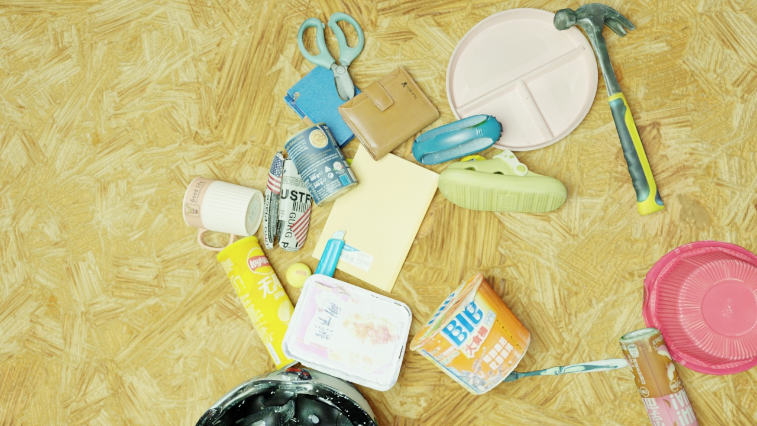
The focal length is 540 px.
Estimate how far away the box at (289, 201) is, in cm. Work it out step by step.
Edge pixels: (280, 151), (271, 248)
Actual span across the line of sight ≈ 16.0 cm
Span in the image = sqrt((280 - 271)^2 + (248 - 151)^2) = 97 px
Depth = focal length * actual span / span in the image = 540 * 16.0 / 97 = 89.1 cm
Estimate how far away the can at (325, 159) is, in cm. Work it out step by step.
Edge pixels: (301, 130), (338, 197)
Actual span across the line of sight ≈ 11.9 cm
Span in the image = sqrt((338 - 301)^2 + (197 - 130)^2) = 77 px
Depth = focal length * actual span / span in the image = 540 * 11.9 / 77 = 83.5 cm
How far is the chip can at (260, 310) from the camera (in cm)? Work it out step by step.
Edge pixels: (231, 243), (295, 362)
Actual span across the line of sight ≈ 21.6 cm
Span in the image = sqrt((295 - 231)^2 + (362 - 243)^2) = 135 px
Depth = focal length * actual span / span in the image = 540 * 21.6 / 135 = 86.4 cm
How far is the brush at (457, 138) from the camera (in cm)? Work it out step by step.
Edge pixels: (412, 154), (501, 125)
Actual span across the line of sight ≈ 14.1 cm
Span in the image = sqrt((501 - 412)^2 + (154 - 125)^2) = 94 px
Depth = focal length * actual span / span in the image = 540 * 14.1 / 94 = 81.0 cm
